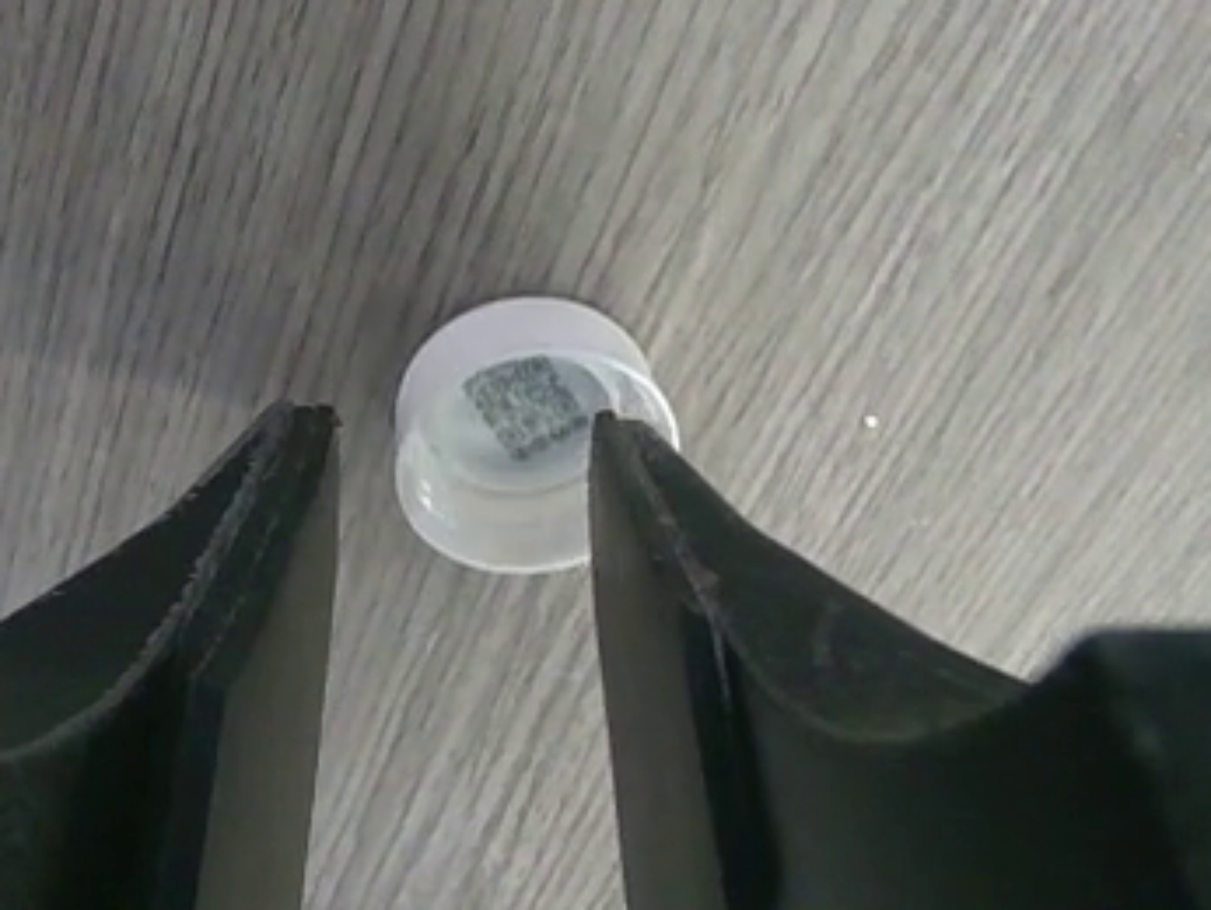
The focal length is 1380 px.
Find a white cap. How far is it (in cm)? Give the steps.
Location: (505, 390)
Edge pixels: (431, 540), (610, 320)
Apparent size = √((610 − 431)² + (540 − 320)²) = 284 px
Physical size ≈ 3.3 cm
Distance from the camera = focal length × physical size ÷ apparent size = 1380 × 3.3 ÷ 284 = 16.0 cm
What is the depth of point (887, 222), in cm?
15.2
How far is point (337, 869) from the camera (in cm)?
20.0
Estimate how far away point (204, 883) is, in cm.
7.1
